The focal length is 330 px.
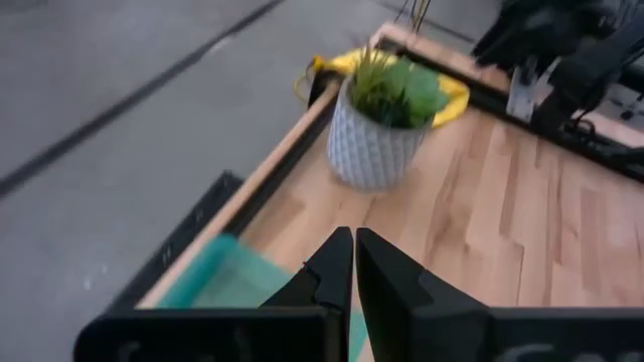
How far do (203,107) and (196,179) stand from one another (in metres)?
0.475

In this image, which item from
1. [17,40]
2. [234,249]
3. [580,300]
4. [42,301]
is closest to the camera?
[234,249]

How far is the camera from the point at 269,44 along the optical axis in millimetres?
2130

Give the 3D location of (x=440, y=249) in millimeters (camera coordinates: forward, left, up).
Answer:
(454, -161, -92)

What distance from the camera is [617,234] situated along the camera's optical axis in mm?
527

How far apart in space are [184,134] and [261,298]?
1396 mm

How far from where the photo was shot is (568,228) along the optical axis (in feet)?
1.694

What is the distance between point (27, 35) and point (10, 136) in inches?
30.50

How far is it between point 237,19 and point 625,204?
2332 millimetres

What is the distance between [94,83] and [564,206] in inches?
79.56

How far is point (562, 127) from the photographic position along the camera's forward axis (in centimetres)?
63.1

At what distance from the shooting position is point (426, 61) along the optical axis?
694 millimetres

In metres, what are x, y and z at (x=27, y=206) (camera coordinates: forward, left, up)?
(1.237, 1.140, -0.087)

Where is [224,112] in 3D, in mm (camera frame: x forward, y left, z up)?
(1709, 524, 378)

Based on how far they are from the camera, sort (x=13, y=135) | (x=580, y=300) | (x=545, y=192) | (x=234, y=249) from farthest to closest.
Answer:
(x=13, y=135), (x=545, y=192), (x=580, y=300), (x=234, y=249)

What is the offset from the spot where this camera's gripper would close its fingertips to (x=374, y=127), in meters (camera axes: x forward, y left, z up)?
(0.286, -0.051, 0.088)

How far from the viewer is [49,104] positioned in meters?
1.537

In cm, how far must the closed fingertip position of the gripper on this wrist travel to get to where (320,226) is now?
33.7

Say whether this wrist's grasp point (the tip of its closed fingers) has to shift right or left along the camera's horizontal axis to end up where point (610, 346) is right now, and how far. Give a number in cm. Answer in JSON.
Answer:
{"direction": "right", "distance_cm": 2.1}

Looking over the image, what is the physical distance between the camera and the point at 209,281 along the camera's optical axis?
370mm

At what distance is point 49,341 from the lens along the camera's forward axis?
1.002 meters

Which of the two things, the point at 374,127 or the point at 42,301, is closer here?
the point at 374,127

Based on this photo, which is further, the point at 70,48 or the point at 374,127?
the point at 70,48

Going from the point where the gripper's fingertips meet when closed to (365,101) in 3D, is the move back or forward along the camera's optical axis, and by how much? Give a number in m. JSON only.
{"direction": "forward", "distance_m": 0.294}

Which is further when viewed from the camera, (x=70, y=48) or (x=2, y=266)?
(x=70, y=48)

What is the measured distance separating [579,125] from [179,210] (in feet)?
4.346

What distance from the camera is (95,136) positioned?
1477mm
